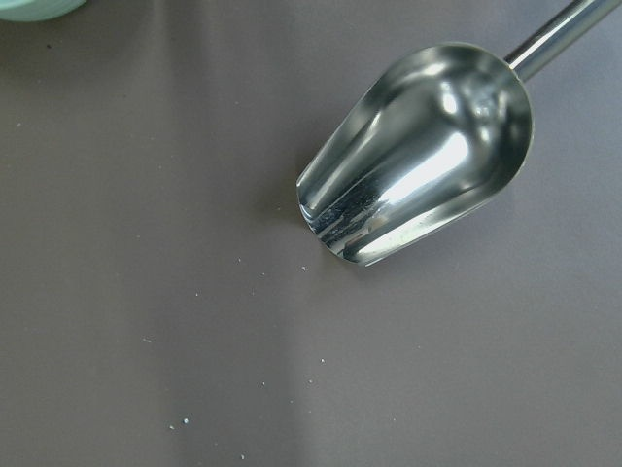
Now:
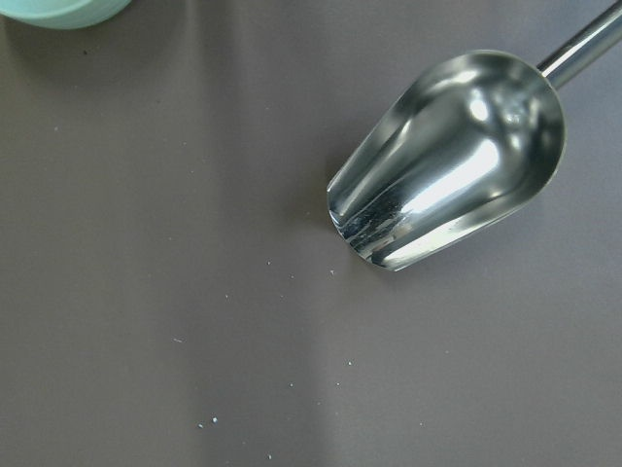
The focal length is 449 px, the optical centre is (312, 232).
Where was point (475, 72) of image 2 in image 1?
[444, 64]
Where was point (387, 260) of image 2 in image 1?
[359, 254]
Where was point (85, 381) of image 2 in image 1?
[50, 384]
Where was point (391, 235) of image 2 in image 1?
[366, 228]
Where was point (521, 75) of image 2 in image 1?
[489, 67]
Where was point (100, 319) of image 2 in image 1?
[66, 320]
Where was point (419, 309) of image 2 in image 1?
[392, 304]
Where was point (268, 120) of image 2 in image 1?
[237, 114]
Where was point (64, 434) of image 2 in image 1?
[30, 439]
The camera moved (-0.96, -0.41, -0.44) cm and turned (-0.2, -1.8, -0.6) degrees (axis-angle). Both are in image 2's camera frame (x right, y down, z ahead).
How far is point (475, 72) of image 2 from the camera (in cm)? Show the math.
Same point in image 1: (444, 64)
Lens distortion: small
Corrected for the turn = (444, 64) rotated by (0.2, 1.8, 0.6) degrees = (461, 62)
Disparity in x = 461 - 475 = -14 px
Pixels from centre = 461 - 312 = 149 px
Depth = (focal length * move right - pixels from centre * move ahead) / disparity = (449 * (-0.96) - 149 * (-0.44)) / (-14) = (-431.04 - (-65.56)) / (-14) = -365.48 / (-14) = 26.1 cm
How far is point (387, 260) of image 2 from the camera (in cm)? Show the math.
Same point in image 1: (359, 254)
Lens distortion: small
Corrected for the turn = (359, 254) rotated by (0.2, 1.8, 0.6) degrees = (373, 253)
Disparity in x = 373 - 387 = -14 px
Pixels from centre = 373 - 312 = 61 px
Depth = (focal length * move right - pixels from centre * move ahead) / disparity = (449 * (-0.96) - 61 * (-0.44)) / (-14) = (-431.04 - (-26.84)) / (-14) = -404.2 / (-14) = 28.9 cm
